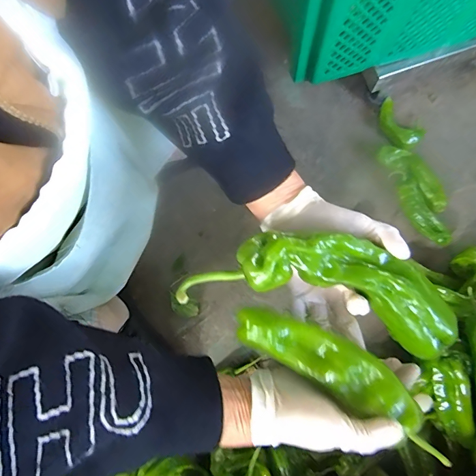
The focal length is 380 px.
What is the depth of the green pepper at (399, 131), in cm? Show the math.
Opposite edges: (380, 105), (419, 142)
True span ≈ 10.3 cm
Span in the image = √((419 − 380)² + (142 − 105)²) = 54 px
Depth = focal length × true span ÷ span in the image = 380 × 10.3 ÷ 54 = 72.5 cm
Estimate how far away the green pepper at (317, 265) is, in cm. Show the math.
Opposite edges: (184, 279), (456, 342)
True span ≈ 24.1 cm
Span in the image = √((456 − 184)² + (342 − 279)²) = 279 px
Depth = focal length × true span ÷ span in the image = 380 × 24.1 ÷ 279 = 32.8 cm
